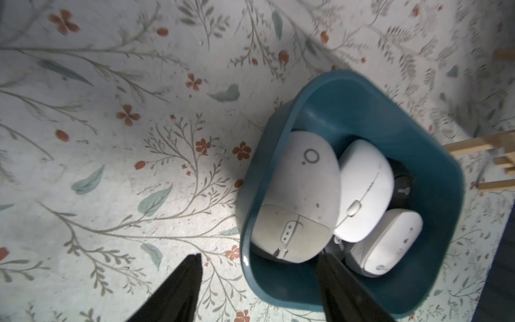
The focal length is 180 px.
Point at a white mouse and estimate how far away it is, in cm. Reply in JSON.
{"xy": [297, 216], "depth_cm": 12.2}
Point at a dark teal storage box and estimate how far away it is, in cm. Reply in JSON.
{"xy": [340, 108], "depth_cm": 16.7}
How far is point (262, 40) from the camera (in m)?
0.165
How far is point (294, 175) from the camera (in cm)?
12.1
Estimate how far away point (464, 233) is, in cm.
35.5
